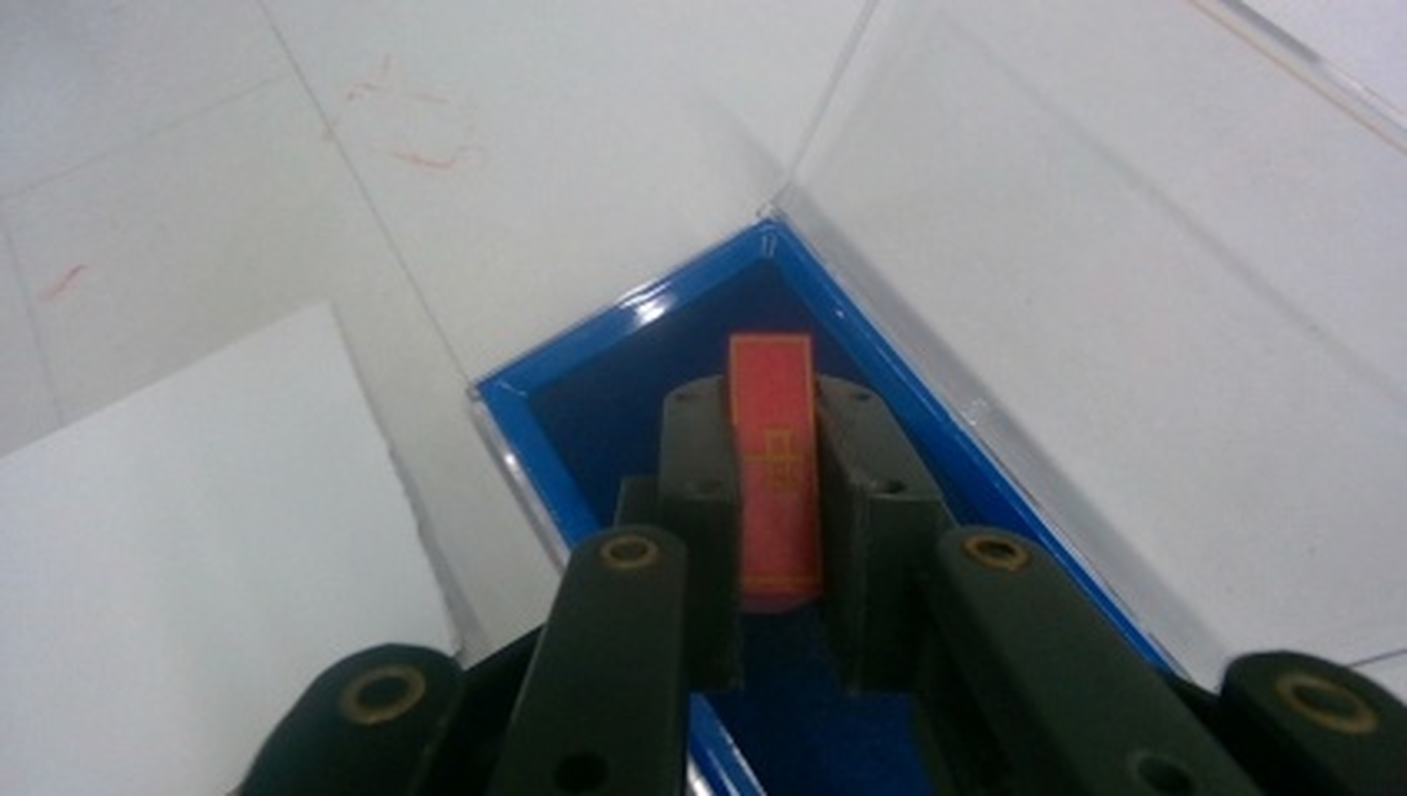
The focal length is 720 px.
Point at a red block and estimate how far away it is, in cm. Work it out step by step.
Position in the image: (768, 356)
Edges: (769, 335), (781, 610)
Apparent span = √((781 - 769)² + (610 - 335)²) = 275 px
Actual span ≈ 3.7 cm
Depth = focal length × actual span / apparent span = 720 × 3.7 / 275 = 9.7 cm
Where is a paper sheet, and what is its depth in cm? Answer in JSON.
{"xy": [214, 558], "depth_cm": 16.3}
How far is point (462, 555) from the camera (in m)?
0.162
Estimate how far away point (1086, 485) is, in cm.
16.3
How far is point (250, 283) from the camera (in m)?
0.194
